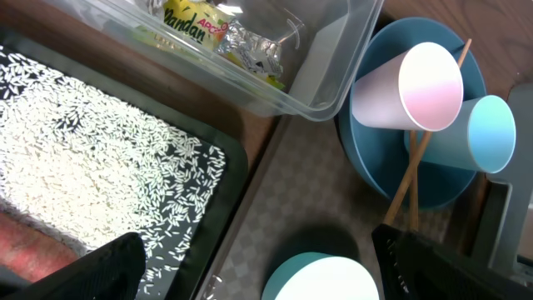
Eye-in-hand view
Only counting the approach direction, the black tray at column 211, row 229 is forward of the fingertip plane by 0.120 m.
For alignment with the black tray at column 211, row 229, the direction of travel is left.
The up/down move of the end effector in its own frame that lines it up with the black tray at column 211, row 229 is 0.102 m down.
